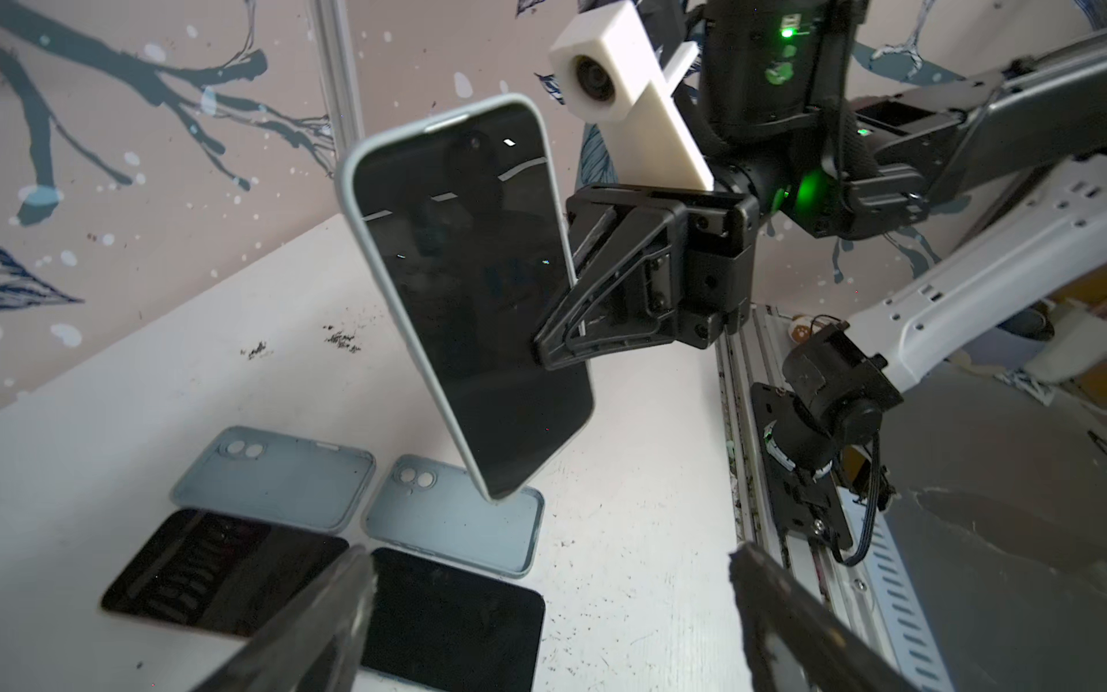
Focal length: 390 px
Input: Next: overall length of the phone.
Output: 14.7 cm
